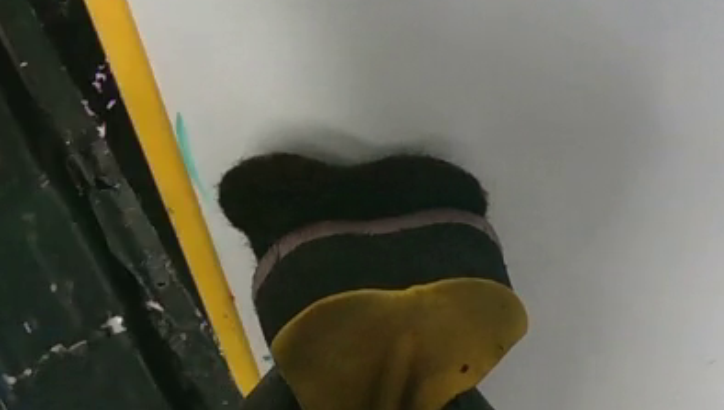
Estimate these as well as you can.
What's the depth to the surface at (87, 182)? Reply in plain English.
About 9.8 inches.
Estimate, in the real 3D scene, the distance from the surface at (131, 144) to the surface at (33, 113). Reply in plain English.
My estimate is 1.4 inches.
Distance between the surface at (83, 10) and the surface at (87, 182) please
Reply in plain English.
About 2.0 inches apart.
